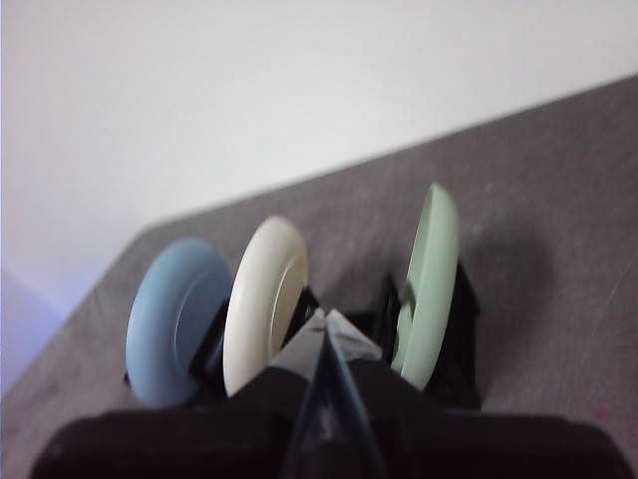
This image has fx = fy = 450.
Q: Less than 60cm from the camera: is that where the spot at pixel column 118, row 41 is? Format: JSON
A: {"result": false}
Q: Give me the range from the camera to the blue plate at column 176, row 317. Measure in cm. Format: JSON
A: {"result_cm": 47.1}
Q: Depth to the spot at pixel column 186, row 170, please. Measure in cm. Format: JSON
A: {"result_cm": 97.8}
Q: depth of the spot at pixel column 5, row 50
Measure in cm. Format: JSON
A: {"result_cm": 87.4}
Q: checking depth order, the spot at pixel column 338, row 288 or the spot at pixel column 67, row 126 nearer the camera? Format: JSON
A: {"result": "spot at pixel column 338, row 288"}
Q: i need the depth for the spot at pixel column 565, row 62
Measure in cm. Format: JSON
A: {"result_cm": 65.1}
